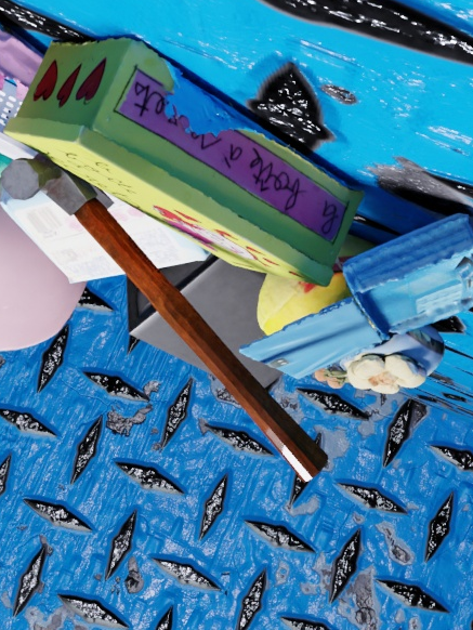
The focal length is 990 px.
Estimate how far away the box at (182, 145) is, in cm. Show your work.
Opposite edges: (39, 66), (341, 248)
Physical size ≈ 24.0 cm
Apparent size = √((341 − 39)² + (248 − 66)²) = 353 px
Depth = focal length × physical size / apparent size = 990 × 24.0 / 353 = 67.3 cm
